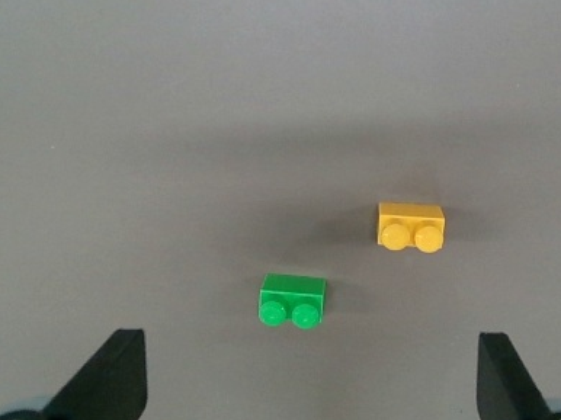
If this picture were rotated 90 degrees counterclockwise, which of the green brick at <289, 298> or the yellow block at <406, 223> would be further left?
Answer:
The yellow block.
If each object's y is its pixel distance from the top edge of the image, which is nearer zero, the yellow block at <406, 223> or the green brick at <289, 298>?
Answer:
The yellow block.
Which side of the yellow block at <406, 223> is the inner side, facing the green brick at <289, 298>, in the image, right or left?
Answer:
Left.
To tow the yellow block at <406, 223> farther from the green brick at <289, 298>, which way should the robot drag it, right or left?
Answer:
Right.
